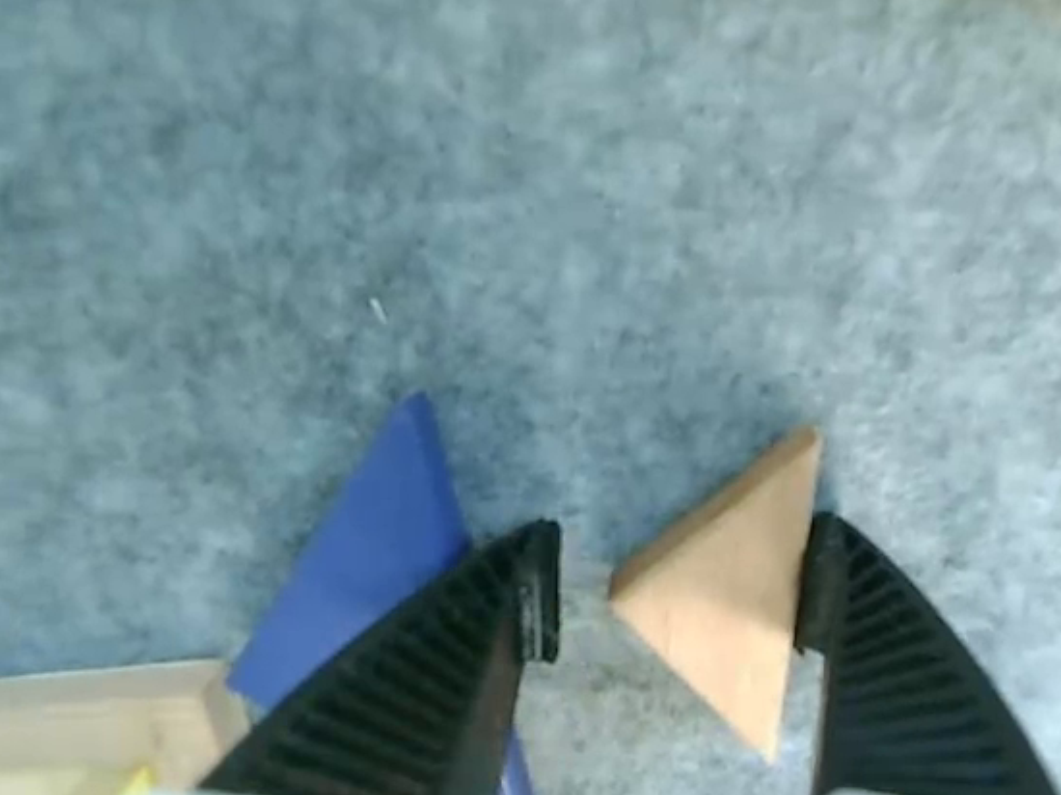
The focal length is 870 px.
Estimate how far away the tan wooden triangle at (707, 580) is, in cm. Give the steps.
True size ≈ 2.4 cm
Opposite edges: (620, 568), (798, 594)
Size in pixels = sqrt((798 - 620)^2 + (594 - 568)^2) = 180 px
Depth = focal length * true size / size in pixels = 870 * 2.4 / 180 = 11.6 cm
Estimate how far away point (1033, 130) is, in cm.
10.4
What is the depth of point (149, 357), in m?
0.112
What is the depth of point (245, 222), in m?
0.107
